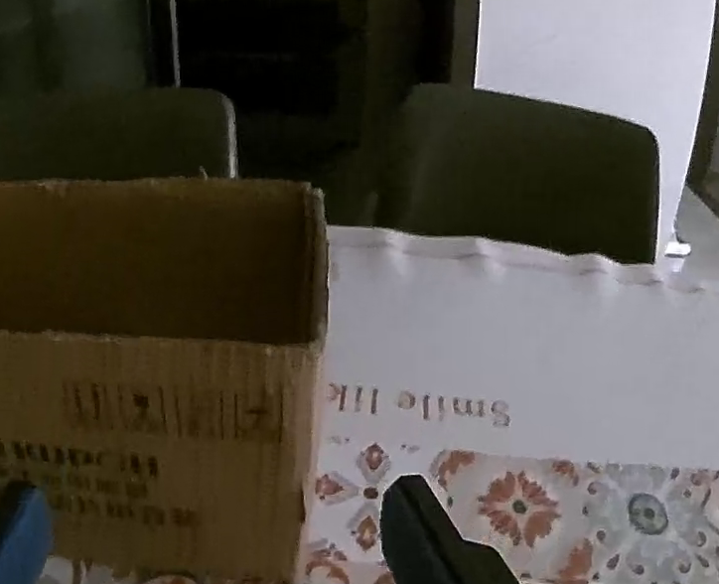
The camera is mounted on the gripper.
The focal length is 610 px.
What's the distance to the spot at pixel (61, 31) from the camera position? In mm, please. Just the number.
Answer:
1380
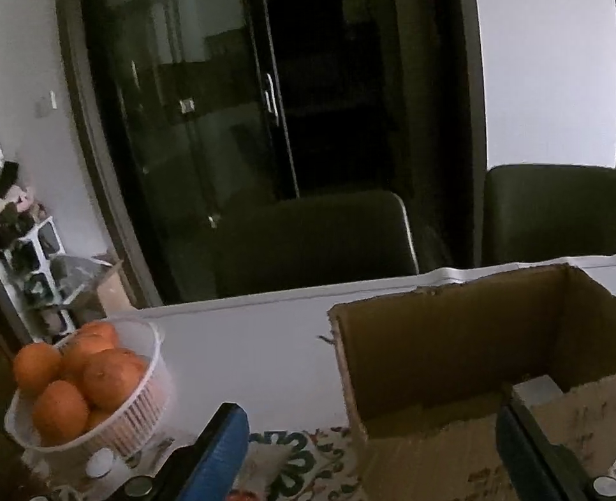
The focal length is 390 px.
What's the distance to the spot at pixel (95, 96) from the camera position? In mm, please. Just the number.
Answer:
1398
